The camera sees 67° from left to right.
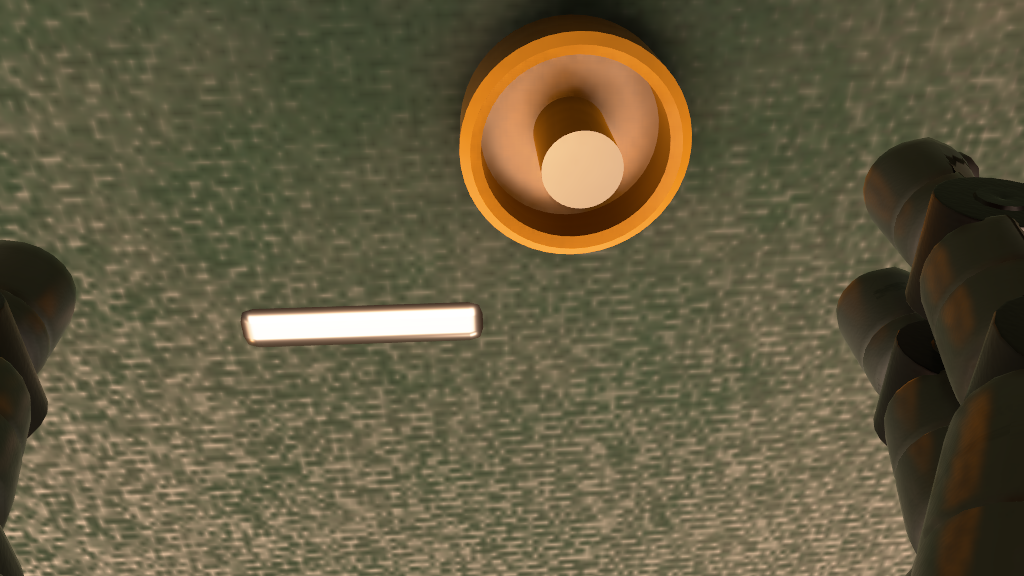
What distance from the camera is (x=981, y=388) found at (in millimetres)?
71

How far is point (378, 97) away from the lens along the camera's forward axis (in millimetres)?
232

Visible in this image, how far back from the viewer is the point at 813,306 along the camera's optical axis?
0.28m

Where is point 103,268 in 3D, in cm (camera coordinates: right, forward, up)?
(-13.5, 25.6, 0.6)

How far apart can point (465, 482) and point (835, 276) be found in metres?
0.16

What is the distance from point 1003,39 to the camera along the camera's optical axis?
23.2 cm

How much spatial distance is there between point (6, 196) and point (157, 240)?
0.05 metres

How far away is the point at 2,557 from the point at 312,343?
7.56 inches

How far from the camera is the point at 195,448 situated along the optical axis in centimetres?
29.6

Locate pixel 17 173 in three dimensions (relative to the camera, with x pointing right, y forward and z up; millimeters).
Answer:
(-152, 238, 35)

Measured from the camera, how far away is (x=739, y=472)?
0.32m

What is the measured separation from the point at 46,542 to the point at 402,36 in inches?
10.04

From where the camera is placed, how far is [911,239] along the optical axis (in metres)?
0.11

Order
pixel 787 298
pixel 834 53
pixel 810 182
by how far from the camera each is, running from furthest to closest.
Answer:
1. pixel 787 298
2. pixel 810 182
3. pixel 834 53

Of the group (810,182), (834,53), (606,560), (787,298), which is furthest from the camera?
(606,560)

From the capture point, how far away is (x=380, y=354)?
0.28 meters

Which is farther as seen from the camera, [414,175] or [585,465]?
[585,465]

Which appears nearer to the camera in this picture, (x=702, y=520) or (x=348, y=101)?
(x=348, y=101)

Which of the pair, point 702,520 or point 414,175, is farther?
point 702,520

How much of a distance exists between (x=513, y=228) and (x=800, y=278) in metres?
0.11

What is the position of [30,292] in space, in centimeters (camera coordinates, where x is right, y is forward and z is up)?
(-7.1, 11.4, -0.1)

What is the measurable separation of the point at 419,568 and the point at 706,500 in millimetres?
126

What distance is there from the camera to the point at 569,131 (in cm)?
20.3
